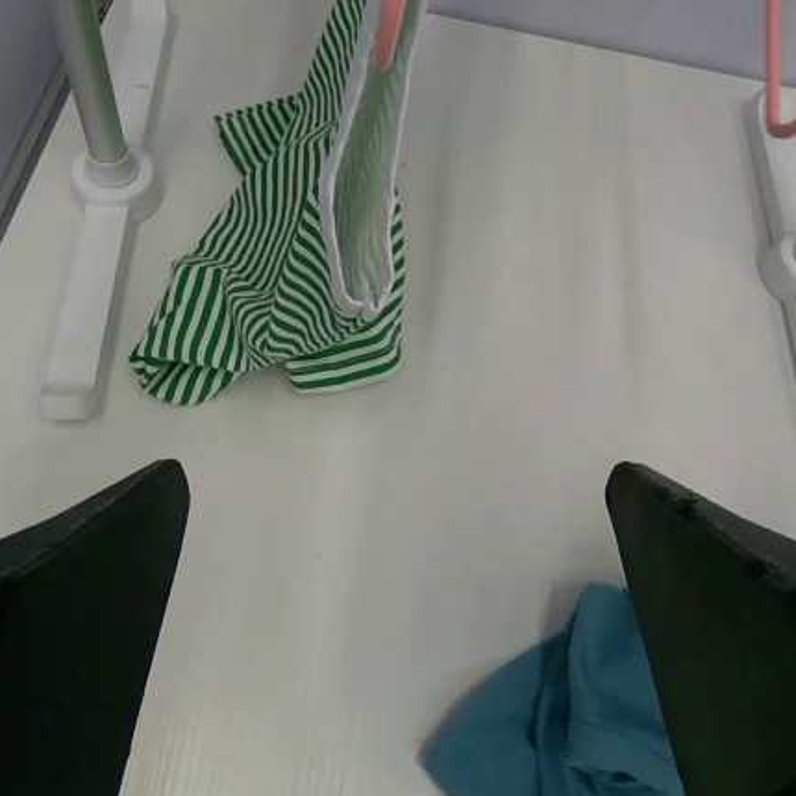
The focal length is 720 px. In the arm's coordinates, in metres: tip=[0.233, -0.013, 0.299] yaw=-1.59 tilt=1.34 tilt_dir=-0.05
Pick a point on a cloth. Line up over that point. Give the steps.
Cloth: pixel (556, 745)
Where the gripper would land: (339, 655)
Error right in the picture: about 0.111 m
Error up in the picture: about -0.045 m
Picture right, in the arm's axes = (cos(yaw), sin(yaw)) = (cos(-1.59), sin(-1.59)) = (-0.019, -1.000)
Picture up, in the arm's axes = (-sin(yaw), cos(yaw)) = (1.000, -0.019)
Move = error right * picture right + error up * picture up = 0.111 * (-0.019, -1.000) + (-0.045) * (1.000, -0.019) = (-0.047, -0.110) m
Goal = tip + move = (0.233, -0.013) + (-0.047, -0.110) = (0.186, -0.123) m
Distance to move = sqrt((-0.047)^2 + (-0.110)^2) = 0.120 m
Lined up before moving (within 0.02 m)? 0.120 >= 0.02, so no
